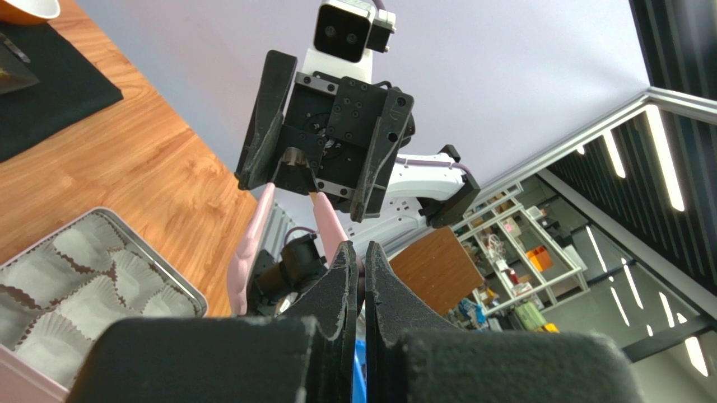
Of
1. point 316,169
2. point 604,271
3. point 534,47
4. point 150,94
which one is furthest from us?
point 604,271

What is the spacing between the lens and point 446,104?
2.698 ft

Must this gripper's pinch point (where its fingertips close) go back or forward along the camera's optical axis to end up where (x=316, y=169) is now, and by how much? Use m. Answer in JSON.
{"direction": "forward", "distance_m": 0.141}

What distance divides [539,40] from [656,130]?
2.78 m

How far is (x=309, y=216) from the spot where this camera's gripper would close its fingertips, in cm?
84.0

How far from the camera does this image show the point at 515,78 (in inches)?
31.67

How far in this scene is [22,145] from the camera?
417 mm

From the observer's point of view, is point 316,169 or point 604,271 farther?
point 604,271

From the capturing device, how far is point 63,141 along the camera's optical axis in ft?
1.58

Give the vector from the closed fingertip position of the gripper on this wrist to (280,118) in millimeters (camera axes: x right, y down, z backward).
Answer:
(-58, -79, -106)

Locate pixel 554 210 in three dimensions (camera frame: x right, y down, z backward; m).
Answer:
(2.450, 0.072, -4.649)

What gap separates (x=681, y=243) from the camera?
3388mm

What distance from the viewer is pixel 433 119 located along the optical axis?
0.84m

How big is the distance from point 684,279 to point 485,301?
1935mm

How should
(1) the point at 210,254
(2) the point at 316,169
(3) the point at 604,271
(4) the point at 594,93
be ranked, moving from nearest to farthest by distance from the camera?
(2) the point at 316,169 < (1) the point at 210,254 < (4) the point at 594,93 < (3) the point at 604,271

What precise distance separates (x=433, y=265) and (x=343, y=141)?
2.48 meters

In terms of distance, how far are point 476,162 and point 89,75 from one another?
79.4cm

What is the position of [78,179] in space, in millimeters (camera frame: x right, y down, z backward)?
(-373, -33, -470)

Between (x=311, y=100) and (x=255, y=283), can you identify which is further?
(x=255, y=283)

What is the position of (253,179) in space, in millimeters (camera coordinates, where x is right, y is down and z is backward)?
(-67, -15, -221)

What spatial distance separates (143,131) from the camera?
63.7 centimetres

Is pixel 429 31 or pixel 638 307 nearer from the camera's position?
pixel 429 31

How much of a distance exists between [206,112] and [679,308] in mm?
4688

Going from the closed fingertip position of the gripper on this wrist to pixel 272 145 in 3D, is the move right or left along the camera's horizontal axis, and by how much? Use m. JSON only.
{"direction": "left", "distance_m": 0.064}

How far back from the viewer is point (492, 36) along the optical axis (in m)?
0.76

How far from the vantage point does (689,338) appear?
11.063ft

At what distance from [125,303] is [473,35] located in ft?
2.50
